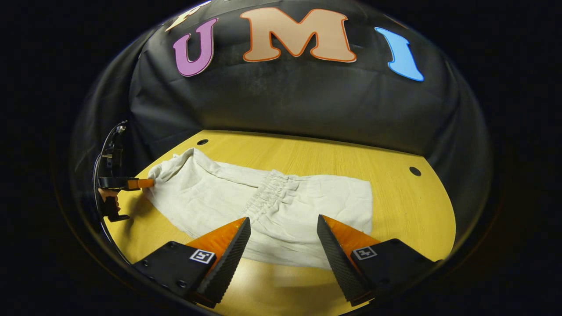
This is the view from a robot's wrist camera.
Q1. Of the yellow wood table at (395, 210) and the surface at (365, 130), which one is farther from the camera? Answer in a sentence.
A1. The more distant is the surface at (365, 130).

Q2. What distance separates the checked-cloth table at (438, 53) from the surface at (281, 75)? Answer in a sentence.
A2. This photo doesn't show any checked-cloth table.

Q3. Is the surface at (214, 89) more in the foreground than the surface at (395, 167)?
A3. no

